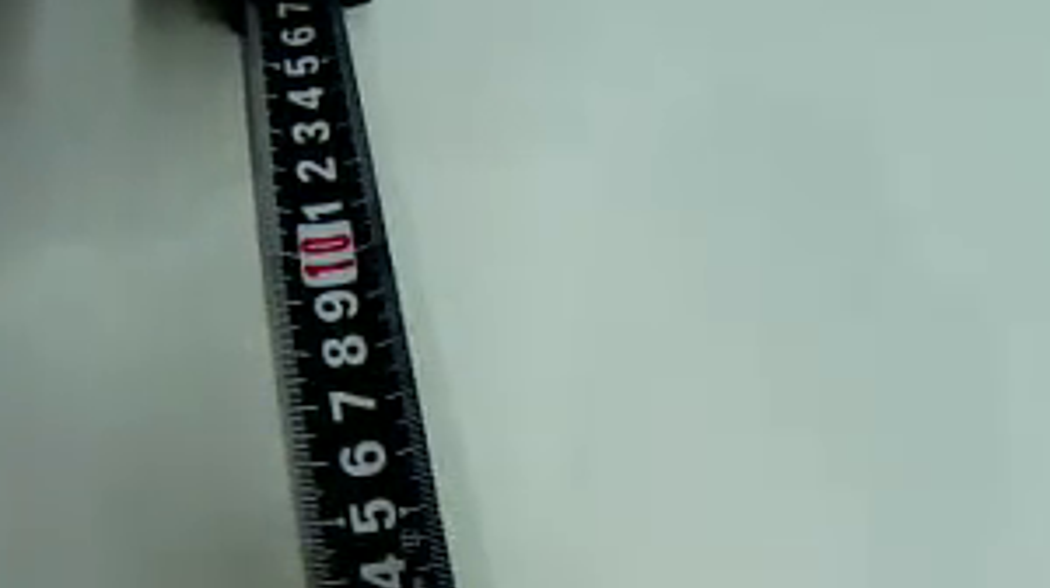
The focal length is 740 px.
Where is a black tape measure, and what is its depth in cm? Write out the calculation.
Location: (376, 554)
Endpoints: (284, 410), (415, 385)
Apparent span = sqrt((415 - 284)^2 + (410 - 385)^2) = 133 px
Actual span ≈ 2.3 cm
Distance from the camera = focal length * actual span / apparent span = 740 * 2.3 / 133 = 12.8 cm
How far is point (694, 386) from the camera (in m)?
0.14
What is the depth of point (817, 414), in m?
0.14
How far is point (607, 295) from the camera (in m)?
0.14
